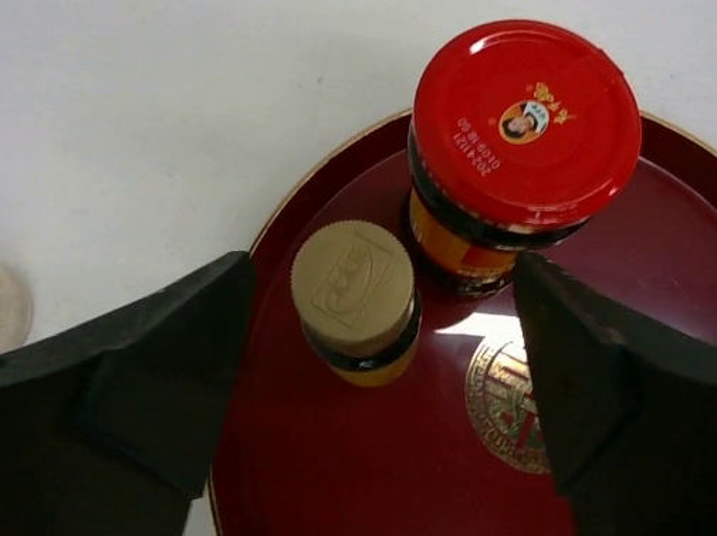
Question: How much is the width of the tan cap?
Options: 2.7 cm | 7.2 cm | 4.4 cm
Answer: 2.7 cm

Question: Estimate depth: the round red tray.
Options: 8.4 cm | 43.1 cm | 14.5 cm | 25.0 cm
Answer: 25.0 cm

Question: In this picture, how far from the camera is the red-capped jar?
Options: 32.9 cm | 15.7 cm
Answer: 15.7 cm

